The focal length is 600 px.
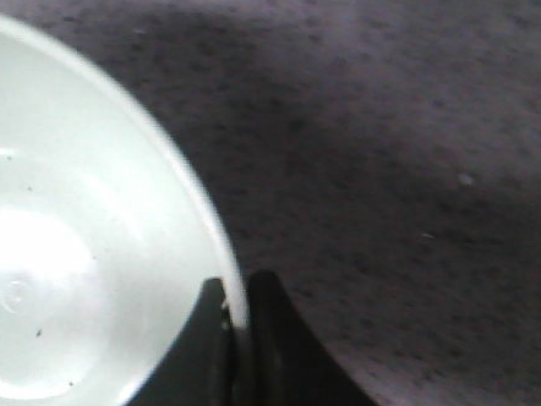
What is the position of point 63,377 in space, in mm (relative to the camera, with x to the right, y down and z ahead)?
(-51, 43, 150)

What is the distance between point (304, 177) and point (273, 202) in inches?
0.48

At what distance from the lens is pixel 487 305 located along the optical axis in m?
0.187

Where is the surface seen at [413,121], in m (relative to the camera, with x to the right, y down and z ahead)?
(0.043, -0.025, 0.186)

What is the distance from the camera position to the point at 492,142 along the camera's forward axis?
185 millimetres

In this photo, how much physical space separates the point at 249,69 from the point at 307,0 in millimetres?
28

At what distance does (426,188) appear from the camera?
7.34 inches

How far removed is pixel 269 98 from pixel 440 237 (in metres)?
0.067

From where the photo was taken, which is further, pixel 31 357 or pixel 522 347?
pixel 522 347

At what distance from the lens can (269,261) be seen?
191mm

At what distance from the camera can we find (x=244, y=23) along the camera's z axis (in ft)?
0.619

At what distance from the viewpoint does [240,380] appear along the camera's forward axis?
0.319 feet

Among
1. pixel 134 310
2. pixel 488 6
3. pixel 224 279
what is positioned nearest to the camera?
pixel 224 279

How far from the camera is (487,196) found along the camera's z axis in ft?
0.608

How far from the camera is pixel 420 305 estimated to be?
18.8cm

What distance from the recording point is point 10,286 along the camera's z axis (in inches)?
5.81

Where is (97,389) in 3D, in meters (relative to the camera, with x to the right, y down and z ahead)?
(-0.042, 0.045, 0.147)

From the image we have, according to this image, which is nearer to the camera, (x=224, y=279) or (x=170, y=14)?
(x=224, y=279)

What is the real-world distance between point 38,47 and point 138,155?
0.030 m

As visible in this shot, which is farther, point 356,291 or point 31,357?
point 356,291

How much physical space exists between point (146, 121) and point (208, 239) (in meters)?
0.026

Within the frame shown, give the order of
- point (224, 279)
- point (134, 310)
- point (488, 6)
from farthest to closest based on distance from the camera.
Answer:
point (488, 6), point (134, 310), point (224, 279)
